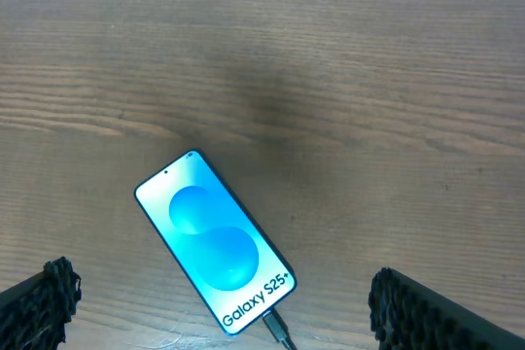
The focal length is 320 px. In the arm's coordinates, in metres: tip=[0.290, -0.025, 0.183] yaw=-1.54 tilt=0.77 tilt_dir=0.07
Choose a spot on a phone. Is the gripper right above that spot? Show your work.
Phone: pixel (232, 262)
Going straight down, the gripper lands at: (228, 281)
Offset right in the picture ≈ 0.003 m
Offset up in the picture ≈ 0.016 m
Picture right, in the arm's axes = (cos(yaw), sin(yaw)) = (cos(-1.54), sin(-1.54)) = (0.031, -1.000)
Picture up, in the arm's axes = (-sin(yaw), cos(yaw)) = (1.000, 0.031)
Move = offset right × picture right + offset up × picture up = 0.003 × (0.031, -1.000) + 0.016 × (1.000, 0.031) = (0.016, -0.003) m
Goal = tip + move = (0.290, -0.025) + (0.016, -0.003) = (0.306, -0.028) m
Distance to move = √(0.016² + (-0.003)²) = 0.016 m
Lined up (within 0.02 m)? 0.016 < 0.02, so yes
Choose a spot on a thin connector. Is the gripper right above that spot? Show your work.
Thin connector: pixel (273, 321)
Going straight down, the gripper lands at: (228, 281)
Offset right in the picture ≈ 0.038 m
Offset up in the picture ≈ -0.030 m
Picture right, in the arm's axes = (cos(yaw), sin(yaw)) = (cos(-1.54), sin(-1.54)) = (0.031, -1.000)
Picture up, in the arm's axes = (-sin(yaw), cos(yaw)) = (1.000, 0.031)
Move = offset right × picture right + offset up × picture up = 0.038 × (0.031, -1.000) + (-0.030) × (1.000, 0.031) = (-0.029, -0.039) m
Goal = tip + move = (0.290, -0.025) + (-0.029, -0.039) = (0.261, -0.064) m
Distance to move = √((-0.029)² + (-0.039)²) = 0.049 m
Lined up (within 0.02 m)? 0.049 ≥ 0.02, so no
